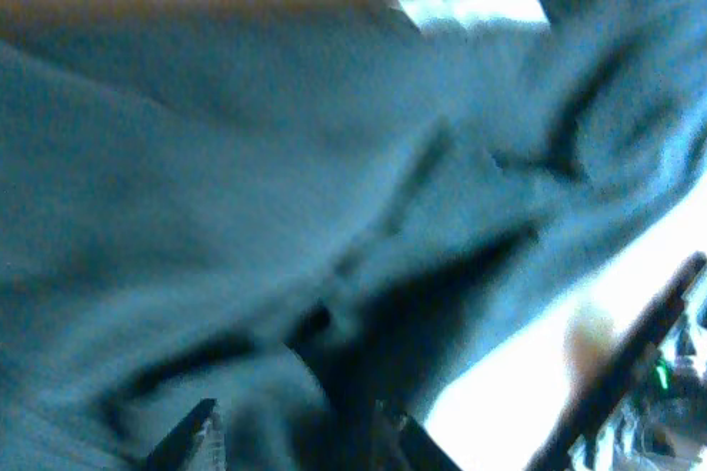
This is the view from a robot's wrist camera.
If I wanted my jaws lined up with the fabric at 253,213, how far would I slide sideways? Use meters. Left by 0.015 m.
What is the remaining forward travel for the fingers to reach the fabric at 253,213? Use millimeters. 69 mm.
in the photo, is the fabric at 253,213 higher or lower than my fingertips Higher.
